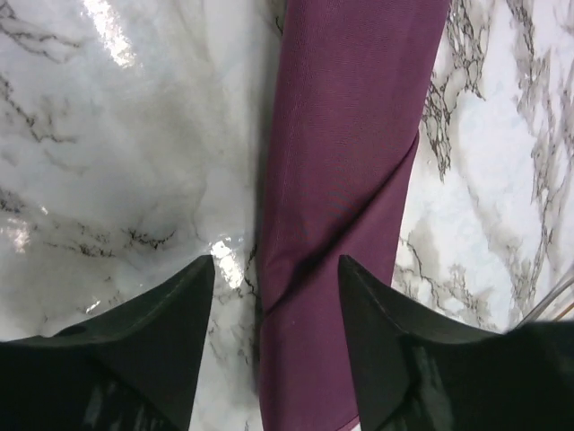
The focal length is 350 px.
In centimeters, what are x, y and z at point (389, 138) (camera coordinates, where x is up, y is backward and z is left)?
(4.0, -17.8, -5.1)

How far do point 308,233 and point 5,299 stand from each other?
0.123 metres

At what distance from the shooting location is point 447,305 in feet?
0.903

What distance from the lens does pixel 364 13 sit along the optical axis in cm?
14.9

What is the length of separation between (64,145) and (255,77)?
3.10 inches

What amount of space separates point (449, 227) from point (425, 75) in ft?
0.373

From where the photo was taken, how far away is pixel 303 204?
161 millimetres

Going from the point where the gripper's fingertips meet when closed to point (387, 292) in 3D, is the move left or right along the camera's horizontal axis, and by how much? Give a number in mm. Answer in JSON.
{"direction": "right", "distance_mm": 35}

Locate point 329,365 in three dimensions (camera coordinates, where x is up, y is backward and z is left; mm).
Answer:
(-82, -193, -22)

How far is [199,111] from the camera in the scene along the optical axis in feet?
0.472

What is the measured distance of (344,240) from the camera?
17.9 cm

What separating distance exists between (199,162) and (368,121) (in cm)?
8.1

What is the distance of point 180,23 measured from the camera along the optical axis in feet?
0.431

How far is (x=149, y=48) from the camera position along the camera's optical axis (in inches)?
5.07

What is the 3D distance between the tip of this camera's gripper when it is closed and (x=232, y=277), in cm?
3.5

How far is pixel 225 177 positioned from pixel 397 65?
97 millimetres

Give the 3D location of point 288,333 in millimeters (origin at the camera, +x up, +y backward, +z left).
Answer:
(-58, -175, 1)

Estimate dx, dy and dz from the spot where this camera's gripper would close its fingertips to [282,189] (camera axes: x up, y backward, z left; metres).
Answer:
(0.031, -0.003, -0.003)

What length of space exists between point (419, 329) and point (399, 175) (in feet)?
0.412

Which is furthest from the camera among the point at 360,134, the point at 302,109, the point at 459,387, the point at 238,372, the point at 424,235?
the point at 424,235

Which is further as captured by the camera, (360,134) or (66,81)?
(360,134)

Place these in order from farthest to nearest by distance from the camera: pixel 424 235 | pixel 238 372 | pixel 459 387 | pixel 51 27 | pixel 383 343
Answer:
pixel 424 235, pixel 238 372, pixel 51 27, pixel 383 343, pixel 459 387

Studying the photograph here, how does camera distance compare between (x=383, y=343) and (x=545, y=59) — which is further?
(x=545, y=59)

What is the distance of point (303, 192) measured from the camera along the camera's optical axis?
0.159 m

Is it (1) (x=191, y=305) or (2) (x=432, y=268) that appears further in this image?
(2) (x=432, y=268)

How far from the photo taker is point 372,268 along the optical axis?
0.197 m

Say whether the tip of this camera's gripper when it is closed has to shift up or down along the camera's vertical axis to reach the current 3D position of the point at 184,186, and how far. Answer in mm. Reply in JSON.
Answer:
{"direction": "up", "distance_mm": 33}
